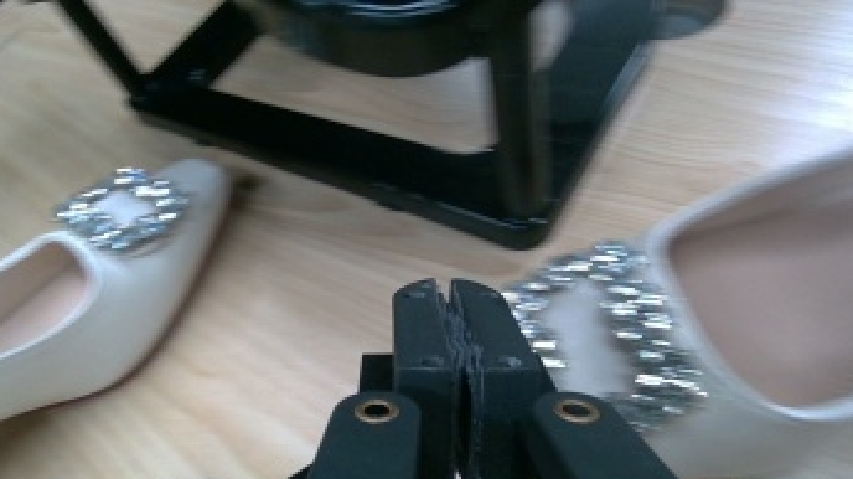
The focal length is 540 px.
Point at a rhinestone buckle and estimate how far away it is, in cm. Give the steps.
Location: (115, 237)
Endpoints: (83, 237), (173, 184)
Span in the image = √((173 - 83)² + (237 - 184)²) = 104 px
True span ≈ 4.0 cm
Distance = focal length · true span / span in the image = 540 · 4.0 / 104 = 20.8 cm
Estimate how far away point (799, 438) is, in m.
0.13
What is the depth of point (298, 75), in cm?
30.7
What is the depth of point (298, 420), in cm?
19.8
